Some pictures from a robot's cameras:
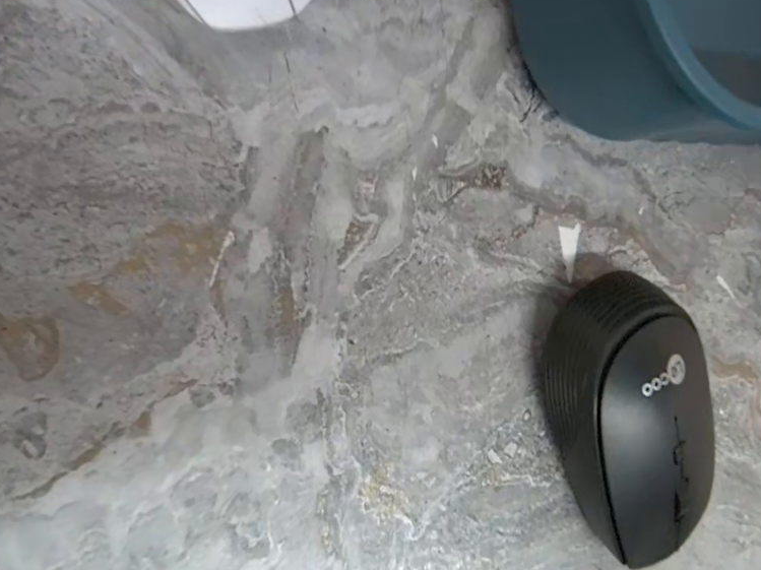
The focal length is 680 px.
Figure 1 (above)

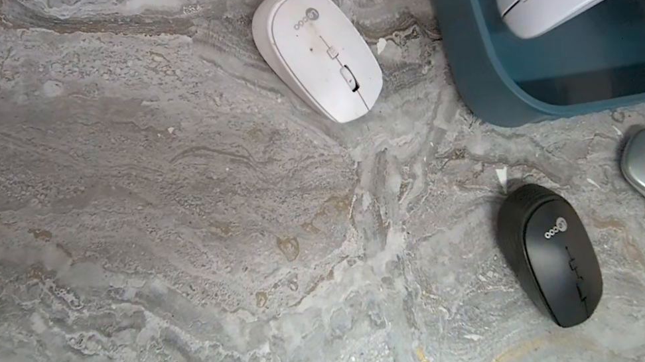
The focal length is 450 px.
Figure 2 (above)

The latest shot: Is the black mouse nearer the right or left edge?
right
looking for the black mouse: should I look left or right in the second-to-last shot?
right
